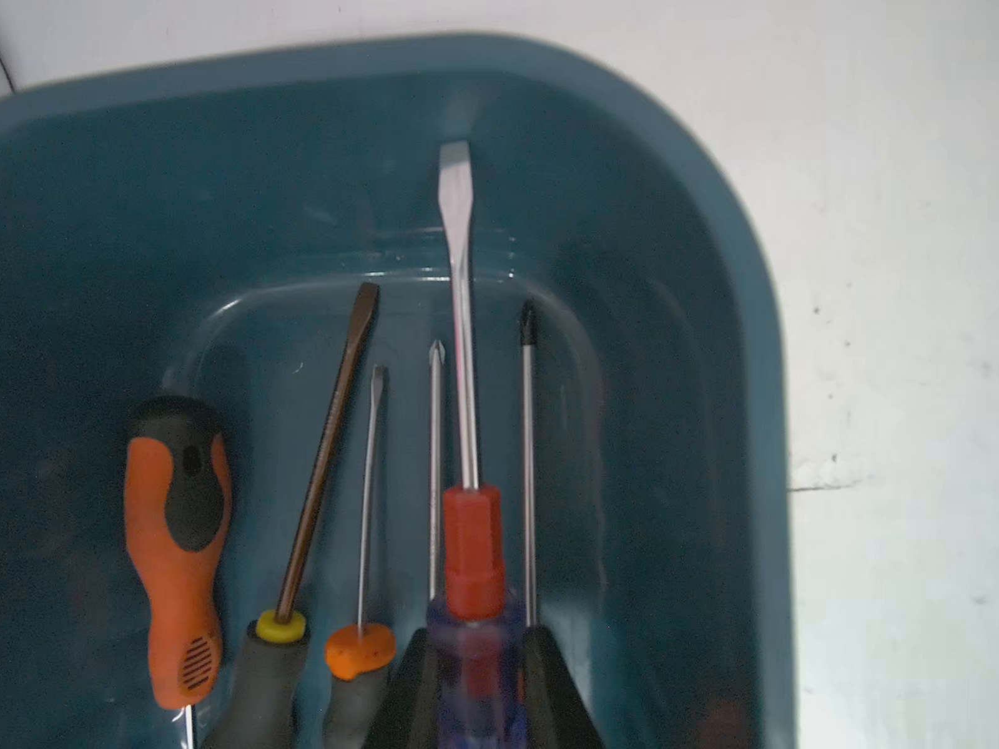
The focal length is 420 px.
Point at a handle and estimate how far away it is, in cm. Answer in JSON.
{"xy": [178, 479], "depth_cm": 11.7}
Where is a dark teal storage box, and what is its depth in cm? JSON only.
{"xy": [137, 235], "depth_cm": 10.0}
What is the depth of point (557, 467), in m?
0.122
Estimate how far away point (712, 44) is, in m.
0.125
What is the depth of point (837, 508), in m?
0.118
